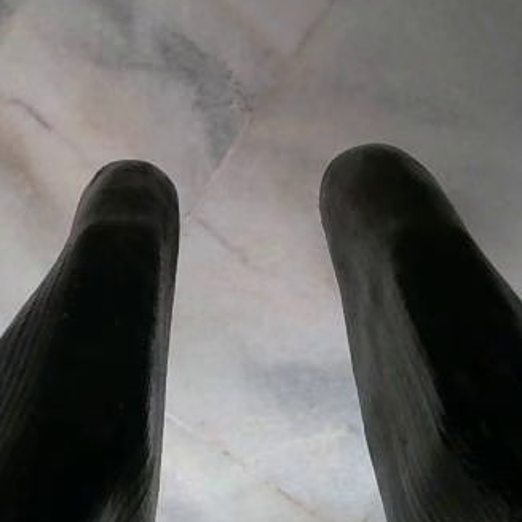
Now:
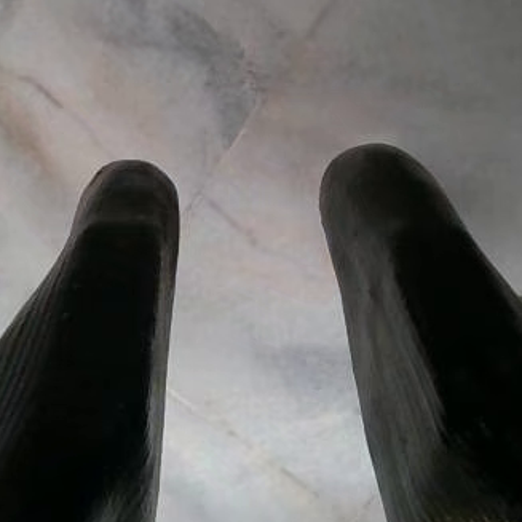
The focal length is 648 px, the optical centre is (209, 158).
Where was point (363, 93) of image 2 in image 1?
[349, 111]
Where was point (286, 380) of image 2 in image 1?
[279, 399]
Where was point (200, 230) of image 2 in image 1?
[191, 250]
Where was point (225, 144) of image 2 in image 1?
[214, 163]
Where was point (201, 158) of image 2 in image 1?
[191, 178]
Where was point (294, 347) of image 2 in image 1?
[287, 365]
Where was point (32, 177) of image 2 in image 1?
[23, 200]
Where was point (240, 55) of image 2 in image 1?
[227, 75]
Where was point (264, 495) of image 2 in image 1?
[259, 515]
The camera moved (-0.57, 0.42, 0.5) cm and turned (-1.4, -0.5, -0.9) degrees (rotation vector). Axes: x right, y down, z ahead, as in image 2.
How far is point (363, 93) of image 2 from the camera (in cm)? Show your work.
Match in image 1: (349, 111)
Lens distortion: small
With the camera's turn undone = (349, 111) rotated by (1.4, 0.5, 0.9) degrees = (356, 97)
Disparity in x = 356 - 363 = -7 px, too small to triangulate
Estimated depth: about 65.0 cm
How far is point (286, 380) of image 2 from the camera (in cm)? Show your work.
Match in image 1: (279, 399)
Lens distortion: small
With the camera's turn undone = (279, 399) rotated by (1.4, 0.5, 0.9) degrees = (280, 382)
Disparity in x = 280 - 286 = -6 px, too small to triangulate
Estimated depth: about 66.6 cm
